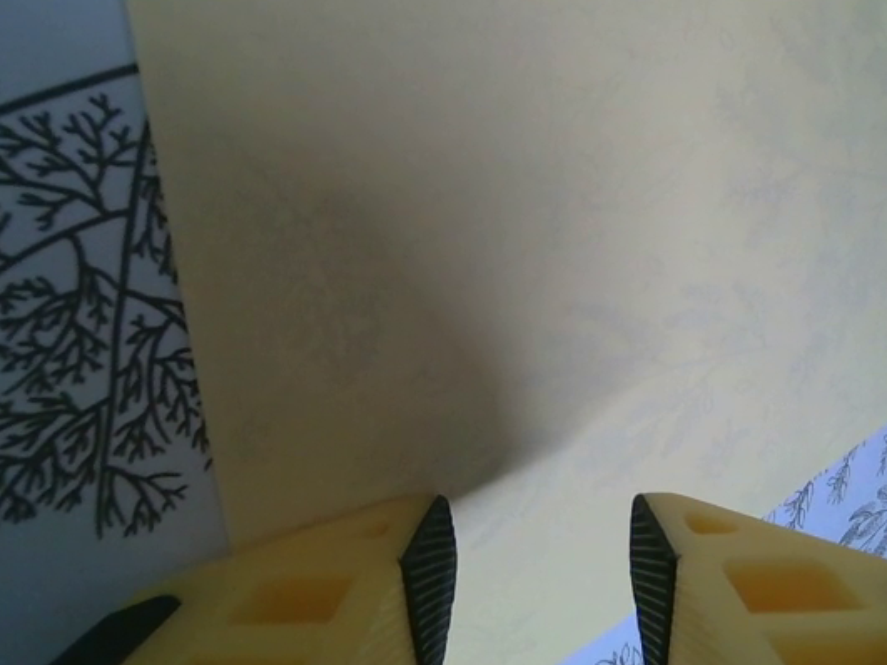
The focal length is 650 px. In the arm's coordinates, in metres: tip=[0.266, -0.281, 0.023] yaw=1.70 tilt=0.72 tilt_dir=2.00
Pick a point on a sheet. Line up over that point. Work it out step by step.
Sheet: at (538, 182)
Spot straight below the gripper: (500, 494)
Error right in the image ≈ 0.007 m
Error up in the image ≈ 0.047 m
Image right, in the arm's axes = (cos(yaw), sin(yaw)) = (cos(1.70), sin(1.70)) = (-0.129, 0.992)
Image up, in the arm's axes = (-sin(yaw), cos(yaw)) = (-0.992, -0.129)
Move = error right × image right + error up × image up = 0.007 × (-0.129, 0.992) + 0.047 × (-0.992, -0.129) = (-0.048, 0.001) m
Goal = tip + move = (0.266, -0.281) + (-0.048, 0.001) = (0.218, -0.280) m
Distance to move = √((-0.048)² + 0.001²) = 0.048 m
Lined up before the move (within 0.02 m)? 0.048 ≥ 0.02, so no
